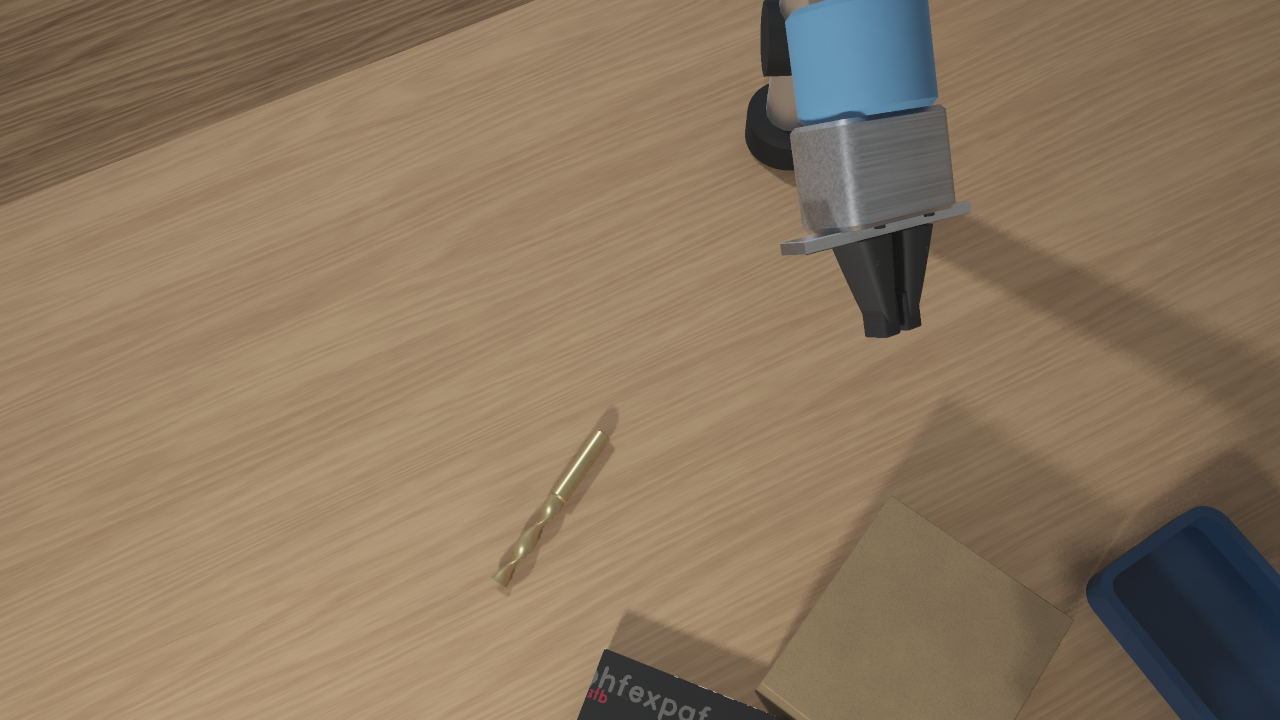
* **the box near (916, 633) depth estimate:** 600 millimetres
* **depth at the spot at (631, 58):** 846 millimetres
* **range to the spot at (777, 98):** 742 millimetres
* **sensor-to-spot at (902, 532) distance:** 626 millimetres
* **depth of the spot at (19, 266):** 777 millimetres
* **further back: the spot at (756, 71) or the spot at (1109, 584):** the spot at (756, 71)
* **the spot at (247, 90) depth estimate:** 1689 millimetres
